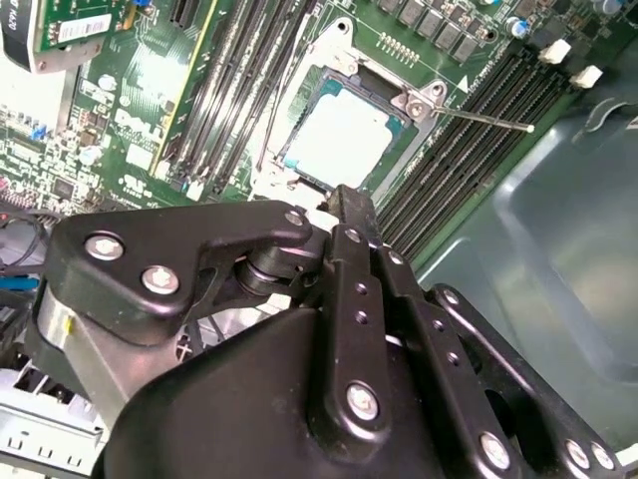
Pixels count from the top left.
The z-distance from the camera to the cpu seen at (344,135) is 207 millimetres.
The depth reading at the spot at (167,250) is 81 millimetres.
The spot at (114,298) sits 67 millimetres from the camera.
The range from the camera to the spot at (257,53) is 193 millimetres.
